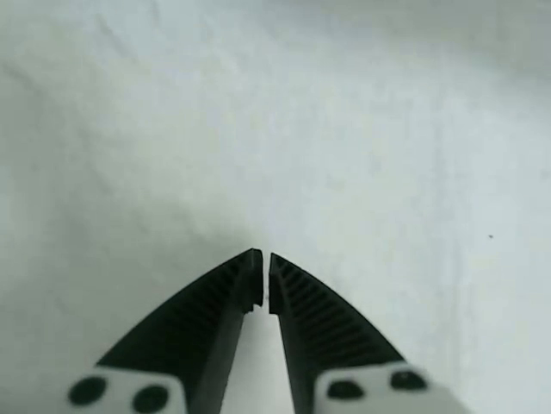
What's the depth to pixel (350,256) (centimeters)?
The depth is 13.9 centimeters.

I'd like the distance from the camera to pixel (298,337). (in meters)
Close to 0.093 meters.

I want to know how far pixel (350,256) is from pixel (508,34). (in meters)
Straight line: 0.104 meters.

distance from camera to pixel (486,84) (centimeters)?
I'd say 14.6 centimeters.

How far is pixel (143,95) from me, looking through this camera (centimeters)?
That's 14.2 centimeters.

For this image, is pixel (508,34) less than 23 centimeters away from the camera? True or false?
True.

